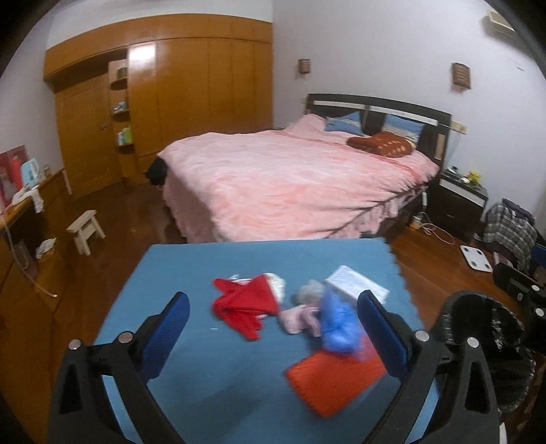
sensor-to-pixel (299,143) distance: 1.5 m
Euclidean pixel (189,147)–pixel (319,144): 1.0 m
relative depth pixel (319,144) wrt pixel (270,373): 1.3 m
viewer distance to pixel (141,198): 2.1 m
